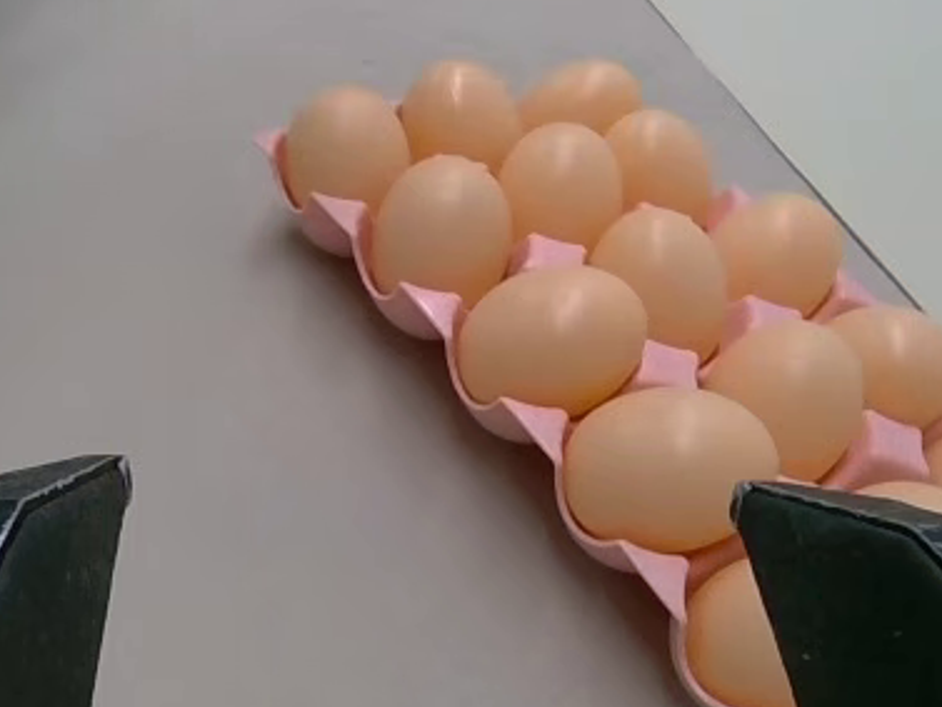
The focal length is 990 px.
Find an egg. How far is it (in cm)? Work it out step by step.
Location: (658, 458)
Edge pixels: (563, 469), (778, 469)
Size in pixels = 778 - 563 = 215 px
Physical size ≈ 5.2 cm
Depth = focal length * physical size / size in pixels = 990 * 5.2 / 215 = 23.9 cm
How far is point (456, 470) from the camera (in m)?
0.269
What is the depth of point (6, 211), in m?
0.309
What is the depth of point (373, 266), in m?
0.294
